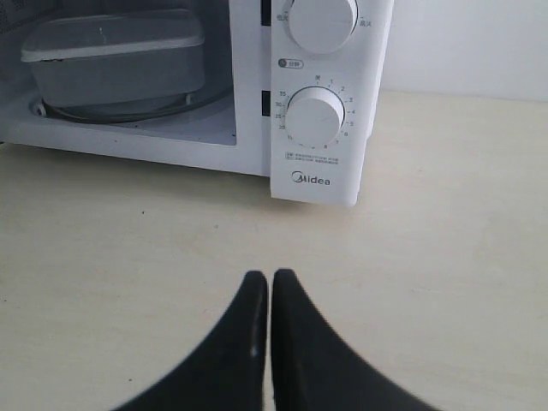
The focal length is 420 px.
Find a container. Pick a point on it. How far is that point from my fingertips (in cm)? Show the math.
Where the fingertips would meet: pixel (278, 306), depth ≈ 12.0 cm
Container: pixel (110, 56), depth ≈ 43.6 cm
Forward = object depth - fingertip depth = 43.6 - 12.0 = 31.6 cm
Right of the fingertips ≈ -16.7 cm
Down from the fingertips ≈ -16.9 cm
Distance = √(forward² + right² + down²) = √(31.6² + (-16.7)² + (-16.9)²) = 39.5 cm
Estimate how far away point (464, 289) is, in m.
0.34
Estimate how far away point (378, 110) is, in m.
0.60
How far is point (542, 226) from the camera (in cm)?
40.0
